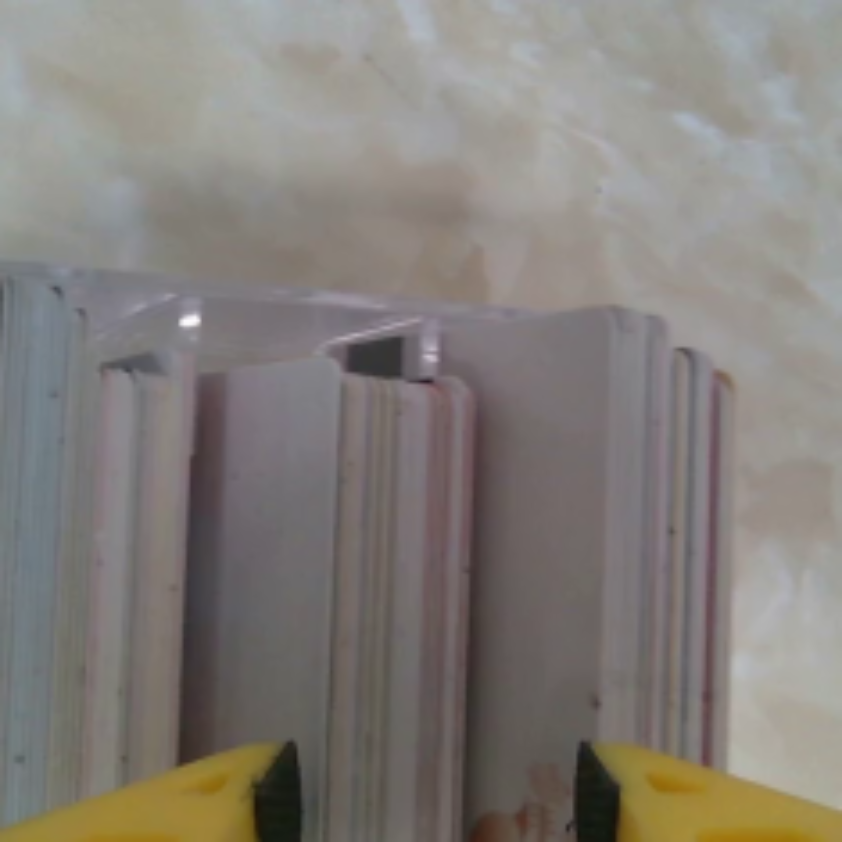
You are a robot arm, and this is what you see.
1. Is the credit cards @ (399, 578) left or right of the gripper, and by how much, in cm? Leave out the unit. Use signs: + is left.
+0.5
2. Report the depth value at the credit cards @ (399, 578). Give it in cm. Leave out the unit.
9.9
